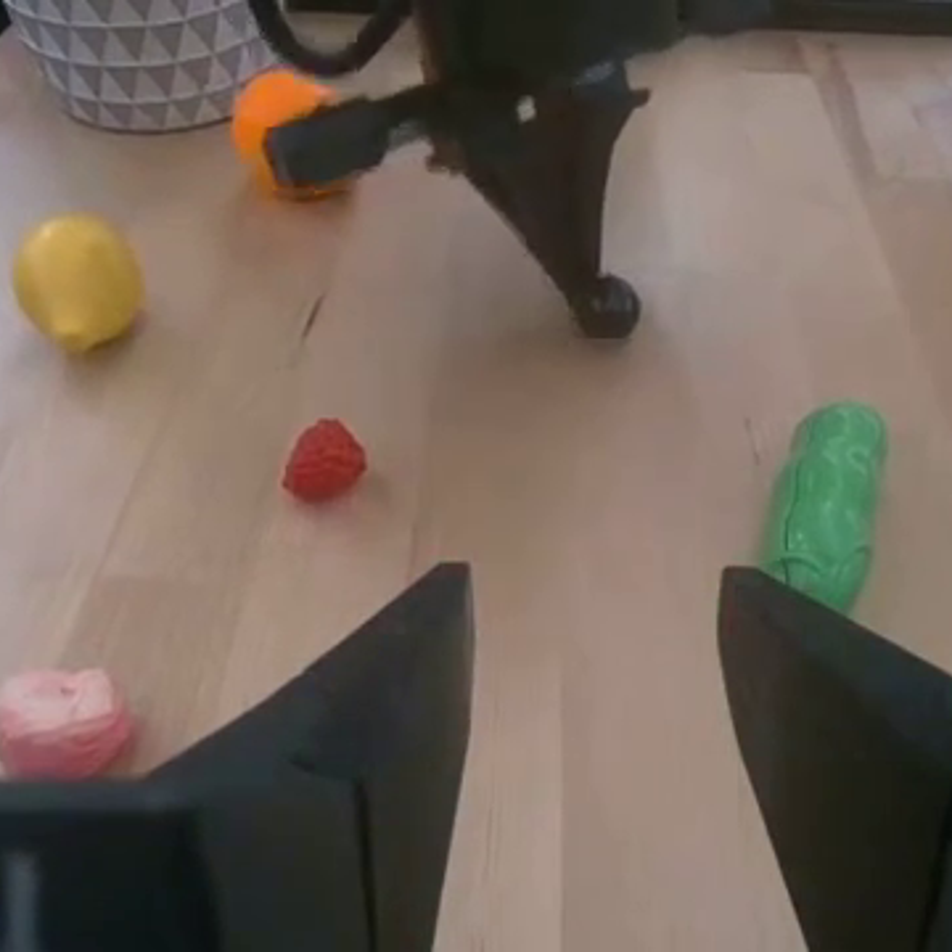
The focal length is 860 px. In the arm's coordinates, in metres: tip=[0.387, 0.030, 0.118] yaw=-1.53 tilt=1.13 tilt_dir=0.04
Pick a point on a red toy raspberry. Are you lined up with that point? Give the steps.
Red toy raspberry: pixel (329, 458)
Going straight down, the gripper lands at: (561, 928)
Error right in the image: about -0.072 m
Error up in the image: about 0.128 m
Image right, in the arm's axes = (cos(yaw), sin(yaw)) = (cos(-1.53), sin(-1.53)) = (0.041, -0.999)
Image up, in the arm's axes = (-sin(yaw), cos(yaw)) = (0.999, 0.041)
Move = error right * image right + error up * image up = -0.072 * (0.041, -0.999) + 0.128 * (0.999, 0.041) = (0.125, 0.077) m
New position = tip + move = (0.387, 0.030) + (0.125, 0.077) = (0.512, 0.107) m
Length of the move = sqrt(0.125^2 + 0.077^2) = 0.147 m
Lined up (within 0.02 m)? 0.147 >= 0.02, so no
